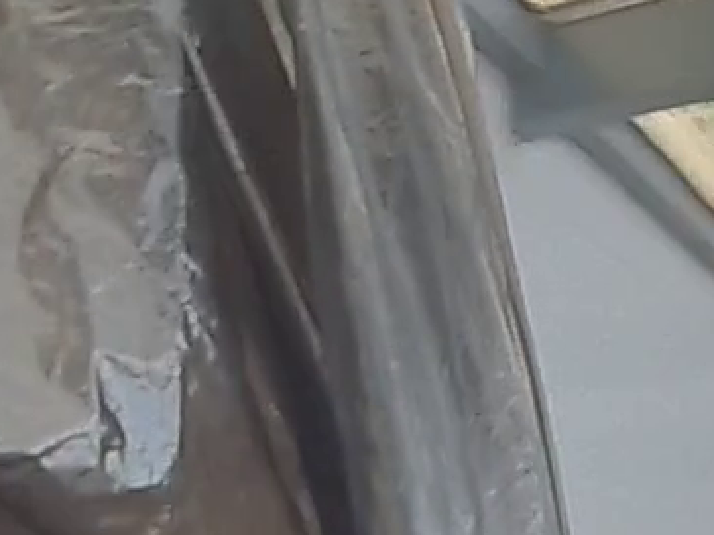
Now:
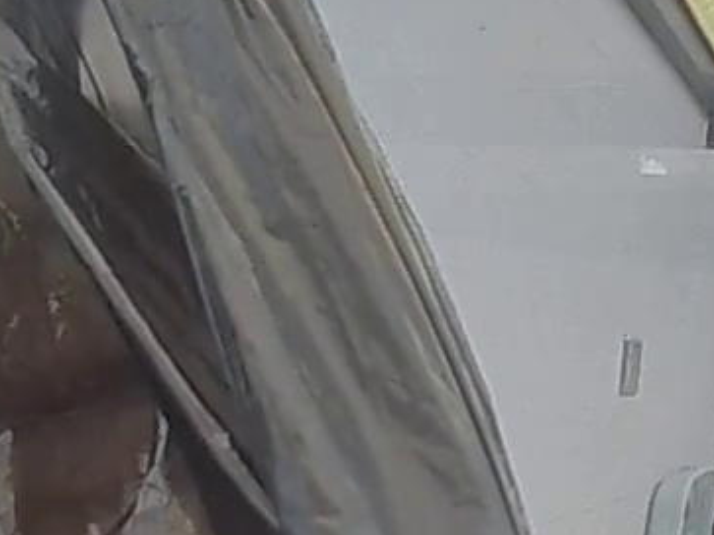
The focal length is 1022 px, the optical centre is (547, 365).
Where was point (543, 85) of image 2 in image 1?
[618, 327]
